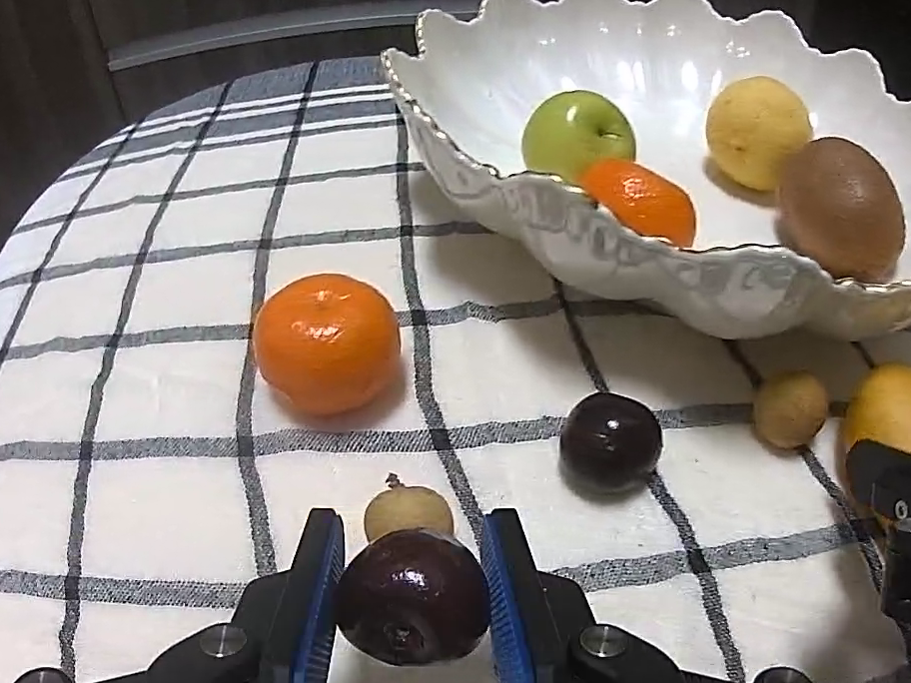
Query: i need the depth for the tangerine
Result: 17.9 cm.
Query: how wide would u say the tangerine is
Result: 4.5 cm.
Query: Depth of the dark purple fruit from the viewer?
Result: 10.2 cm.
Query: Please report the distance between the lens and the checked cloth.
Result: 20.6 cm.
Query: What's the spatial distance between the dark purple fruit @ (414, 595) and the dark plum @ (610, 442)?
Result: 8.5 cm.
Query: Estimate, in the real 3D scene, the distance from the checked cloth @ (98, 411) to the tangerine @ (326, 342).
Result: 9.8 cm.
